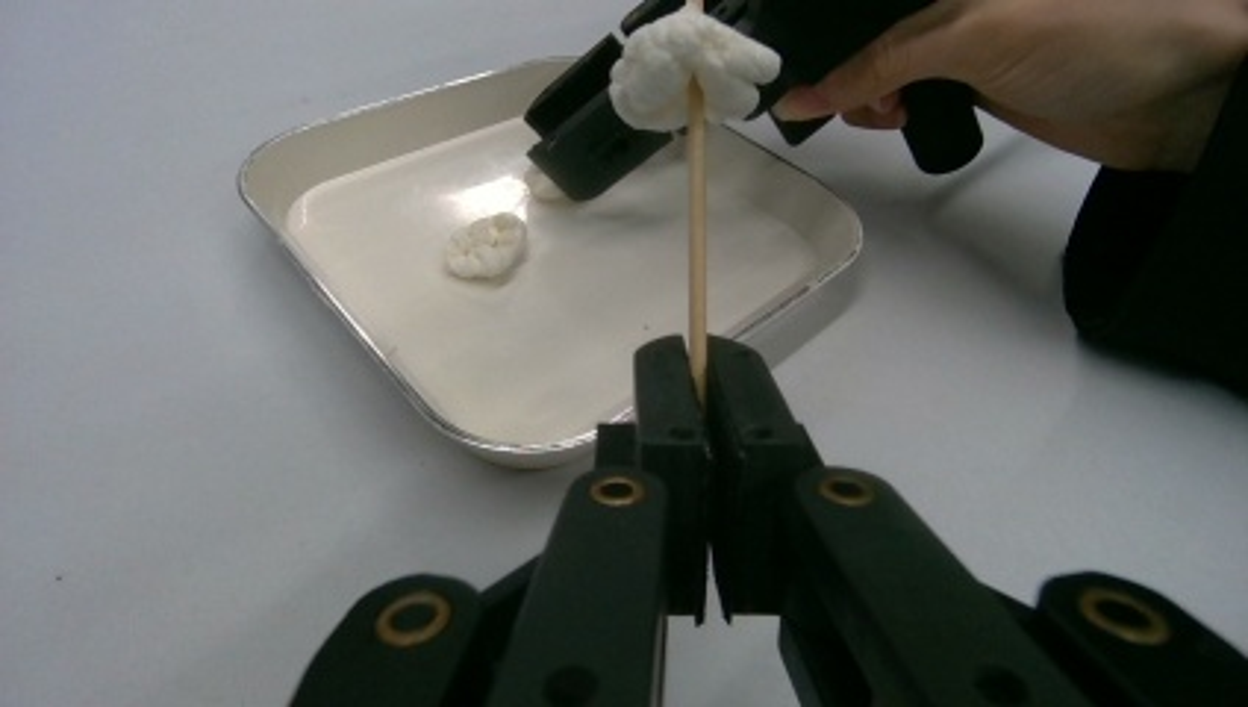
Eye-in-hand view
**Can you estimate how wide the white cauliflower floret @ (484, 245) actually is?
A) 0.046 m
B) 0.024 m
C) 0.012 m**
B

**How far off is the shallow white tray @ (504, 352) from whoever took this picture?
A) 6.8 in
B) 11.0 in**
A

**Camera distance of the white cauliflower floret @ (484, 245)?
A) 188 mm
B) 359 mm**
A

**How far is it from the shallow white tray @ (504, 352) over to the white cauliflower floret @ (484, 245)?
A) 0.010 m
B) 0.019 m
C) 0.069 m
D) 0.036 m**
D

